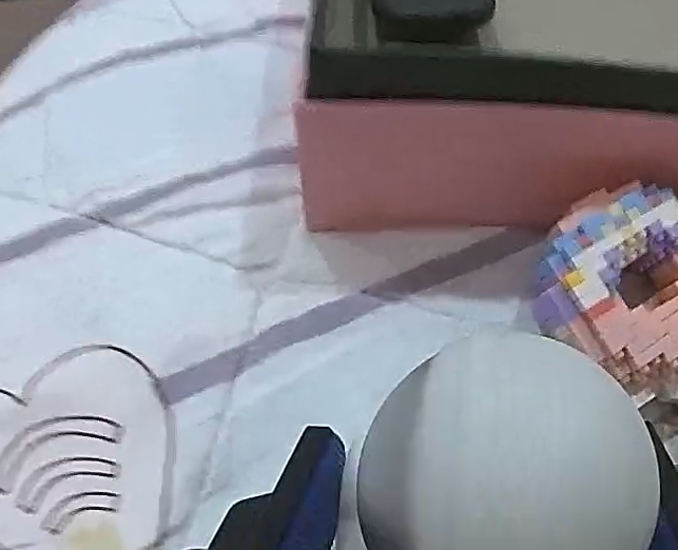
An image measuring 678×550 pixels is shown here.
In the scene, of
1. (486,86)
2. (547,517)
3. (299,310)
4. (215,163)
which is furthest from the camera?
(215,163)

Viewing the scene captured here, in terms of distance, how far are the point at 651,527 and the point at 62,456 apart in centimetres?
12.7

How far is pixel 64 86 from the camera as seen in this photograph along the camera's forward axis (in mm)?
217

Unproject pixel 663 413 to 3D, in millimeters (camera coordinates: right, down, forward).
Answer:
(80, 35, 146)

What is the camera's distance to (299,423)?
148 mm

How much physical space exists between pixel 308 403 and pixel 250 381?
0.015 m

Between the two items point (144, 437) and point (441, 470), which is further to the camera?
point (144, 437)

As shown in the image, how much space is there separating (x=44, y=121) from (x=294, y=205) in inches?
3.92

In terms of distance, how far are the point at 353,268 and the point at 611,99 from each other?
3.12 inches

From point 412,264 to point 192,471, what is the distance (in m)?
0.079

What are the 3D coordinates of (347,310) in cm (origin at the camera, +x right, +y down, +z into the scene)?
(0.2, 0.9, 16.6)

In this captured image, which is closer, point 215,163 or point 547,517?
point 547,517

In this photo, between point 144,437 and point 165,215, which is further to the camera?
point 165,215

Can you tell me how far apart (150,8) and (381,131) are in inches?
5.88

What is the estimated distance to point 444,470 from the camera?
84mm

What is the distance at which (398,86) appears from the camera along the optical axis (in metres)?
0.143

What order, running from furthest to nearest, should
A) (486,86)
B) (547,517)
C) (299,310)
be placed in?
(299,310) > (486,86) > (547,517)

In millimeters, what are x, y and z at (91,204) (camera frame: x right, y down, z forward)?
(-75, -20, 185)

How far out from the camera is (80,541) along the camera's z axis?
0.430 feet

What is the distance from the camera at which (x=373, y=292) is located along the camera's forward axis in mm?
169

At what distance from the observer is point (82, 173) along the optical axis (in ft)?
0.633

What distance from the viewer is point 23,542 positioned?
0.427 feet

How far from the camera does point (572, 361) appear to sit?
9.1 cm
